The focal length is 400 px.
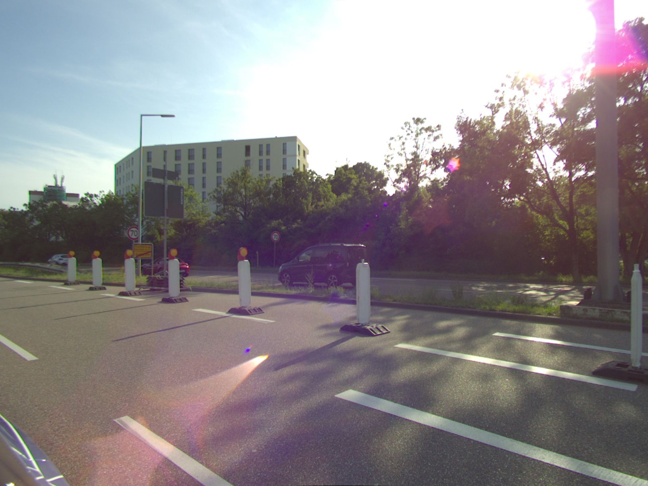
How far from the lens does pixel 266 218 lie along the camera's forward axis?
37520 millimetres

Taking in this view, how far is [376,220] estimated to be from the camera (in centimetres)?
2868

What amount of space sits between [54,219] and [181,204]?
211 feet

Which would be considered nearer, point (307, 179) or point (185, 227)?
point (307, 179)

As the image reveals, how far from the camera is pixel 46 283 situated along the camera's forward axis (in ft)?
69.2

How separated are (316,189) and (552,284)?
1036 inches

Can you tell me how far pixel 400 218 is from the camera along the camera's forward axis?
1060 inches

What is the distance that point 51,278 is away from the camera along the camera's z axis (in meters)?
22.7

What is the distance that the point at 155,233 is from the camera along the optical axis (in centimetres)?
4918

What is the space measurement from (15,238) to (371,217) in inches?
2839

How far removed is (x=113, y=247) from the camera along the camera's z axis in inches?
2224

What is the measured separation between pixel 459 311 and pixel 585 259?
65.2 ft

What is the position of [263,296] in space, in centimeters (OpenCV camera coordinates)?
(-184, 161, 1258)

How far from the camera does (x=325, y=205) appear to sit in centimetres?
3639

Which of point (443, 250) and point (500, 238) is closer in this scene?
point (500, 238)

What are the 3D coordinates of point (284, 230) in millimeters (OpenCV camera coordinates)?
(-3178, -974, 33191)

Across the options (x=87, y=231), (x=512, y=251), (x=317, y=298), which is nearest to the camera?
(x=317, y=298)

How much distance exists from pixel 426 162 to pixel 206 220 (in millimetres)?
23771

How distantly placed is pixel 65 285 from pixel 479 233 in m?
23.7

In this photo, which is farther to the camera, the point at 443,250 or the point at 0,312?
the point at 443,250

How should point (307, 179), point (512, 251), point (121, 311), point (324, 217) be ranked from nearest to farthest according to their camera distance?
1. point (121, 311)
2. point (512, 251)
3. point (324, 217)
4. point (307, 179)

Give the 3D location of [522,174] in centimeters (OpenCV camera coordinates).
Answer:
(1162, -390, 2312)

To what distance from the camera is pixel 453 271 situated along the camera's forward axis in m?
25.2
